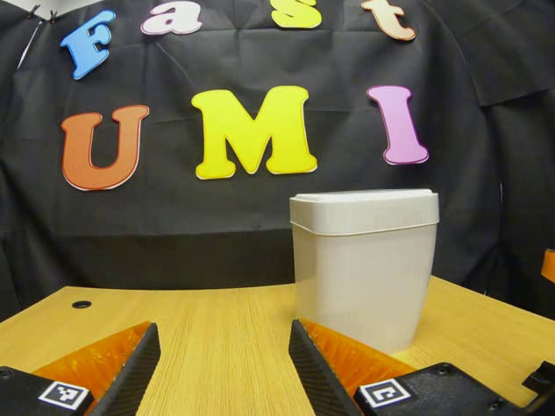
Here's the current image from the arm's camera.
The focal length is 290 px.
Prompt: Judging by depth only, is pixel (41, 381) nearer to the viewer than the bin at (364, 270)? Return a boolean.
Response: True

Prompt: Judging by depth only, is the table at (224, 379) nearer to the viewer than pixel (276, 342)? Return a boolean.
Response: True

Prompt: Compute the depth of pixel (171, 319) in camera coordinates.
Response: About 0.504 m.

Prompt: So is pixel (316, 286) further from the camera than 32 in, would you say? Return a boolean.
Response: False

